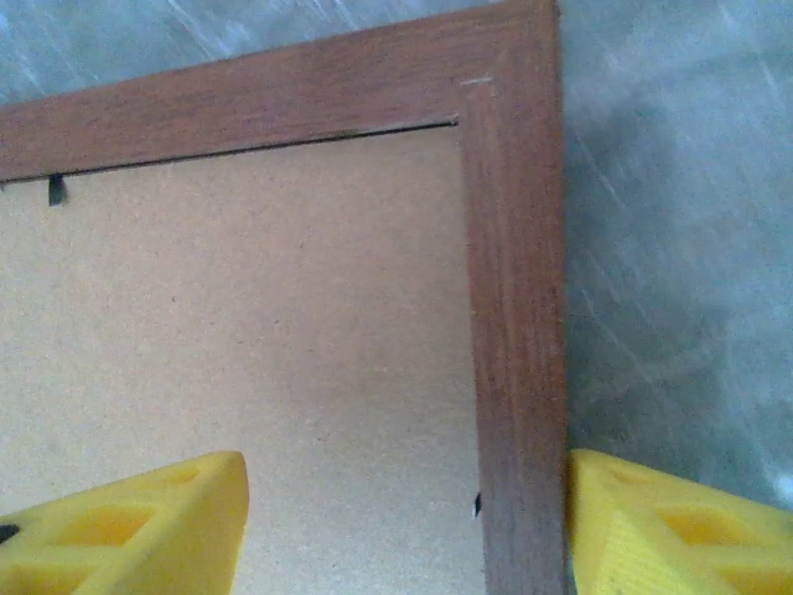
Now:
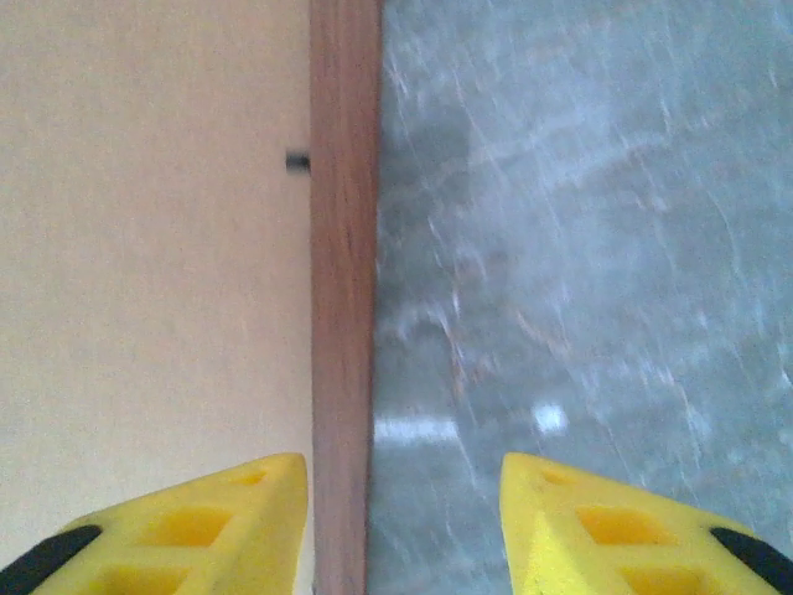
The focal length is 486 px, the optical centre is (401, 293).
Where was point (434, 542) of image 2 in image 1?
out of view
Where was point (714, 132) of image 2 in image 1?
out of view
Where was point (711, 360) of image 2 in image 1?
out of view
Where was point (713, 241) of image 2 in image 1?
out of view
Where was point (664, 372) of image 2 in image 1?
out of view
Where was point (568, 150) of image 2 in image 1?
[771, 362]
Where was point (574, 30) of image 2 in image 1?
[755, 207]
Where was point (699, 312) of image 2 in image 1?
out of view
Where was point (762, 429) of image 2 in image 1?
out of view
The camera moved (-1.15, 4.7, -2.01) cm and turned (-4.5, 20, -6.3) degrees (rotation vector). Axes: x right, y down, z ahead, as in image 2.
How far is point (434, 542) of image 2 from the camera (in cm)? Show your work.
In image 1: out of view, so can't triangulate
Depth ≈ 16.0 cm
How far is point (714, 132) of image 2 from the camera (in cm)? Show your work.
In image 1: out of view, so can't triangulate
Depth ≈ 12.2 cm
